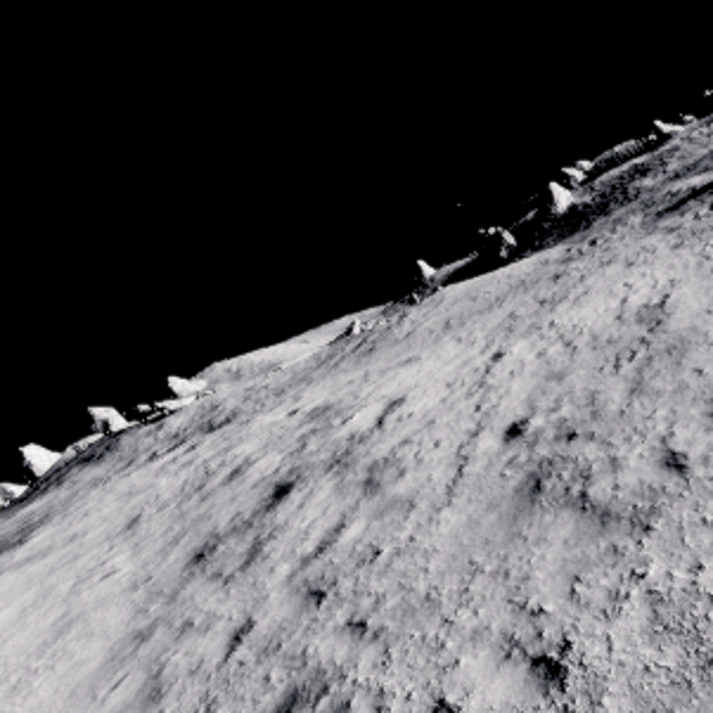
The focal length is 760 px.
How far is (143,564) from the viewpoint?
14.3 metres

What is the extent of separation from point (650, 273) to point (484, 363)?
4564 mm

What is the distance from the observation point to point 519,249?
6813cm

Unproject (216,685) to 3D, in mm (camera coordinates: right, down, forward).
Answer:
(-1525, 3780, 8866)

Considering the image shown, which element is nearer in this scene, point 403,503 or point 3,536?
point 403,503

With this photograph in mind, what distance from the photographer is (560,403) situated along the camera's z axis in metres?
12.0

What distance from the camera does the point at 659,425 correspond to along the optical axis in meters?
9.41

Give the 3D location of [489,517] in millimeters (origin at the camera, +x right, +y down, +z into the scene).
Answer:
(1742, 2071, 9468)

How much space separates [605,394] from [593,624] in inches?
218

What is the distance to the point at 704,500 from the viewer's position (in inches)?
287

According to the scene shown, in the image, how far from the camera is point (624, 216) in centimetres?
3236

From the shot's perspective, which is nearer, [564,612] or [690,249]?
[564,612]

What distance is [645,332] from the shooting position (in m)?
13.2

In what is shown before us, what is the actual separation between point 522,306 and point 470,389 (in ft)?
26.8

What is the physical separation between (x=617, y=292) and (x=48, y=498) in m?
28.7

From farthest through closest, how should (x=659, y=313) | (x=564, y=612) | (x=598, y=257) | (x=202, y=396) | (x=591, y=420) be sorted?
(x=202, y=396), (x=598, y=257), (x=659, y=313), (x=591, y=420), (x=564, y=612)

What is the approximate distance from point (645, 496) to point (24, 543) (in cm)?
1681

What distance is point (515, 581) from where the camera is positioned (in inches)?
306

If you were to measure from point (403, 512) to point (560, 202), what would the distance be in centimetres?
6407

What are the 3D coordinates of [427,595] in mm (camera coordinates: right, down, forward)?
(846, 2708, 8413)

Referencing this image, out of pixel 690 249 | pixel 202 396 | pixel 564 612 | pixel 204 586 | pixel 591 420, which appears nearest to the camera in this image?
pixel 564 612

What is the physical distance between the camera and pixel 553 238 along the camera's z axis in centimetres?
5980

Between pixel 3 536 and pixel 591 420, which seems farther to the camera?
pixel 3 536
